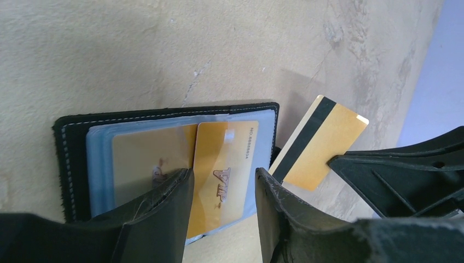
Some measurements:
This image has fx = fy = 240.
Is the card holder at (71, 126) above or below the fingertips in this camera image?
above
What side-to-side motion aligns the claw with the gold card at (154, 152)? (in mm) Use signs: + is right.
-38
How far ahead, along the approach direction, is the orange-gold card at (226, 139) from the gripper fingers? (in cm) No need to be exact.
3
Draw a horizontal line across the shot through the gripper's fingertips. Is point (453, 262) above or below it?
below
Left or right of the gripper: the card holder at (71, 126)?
left
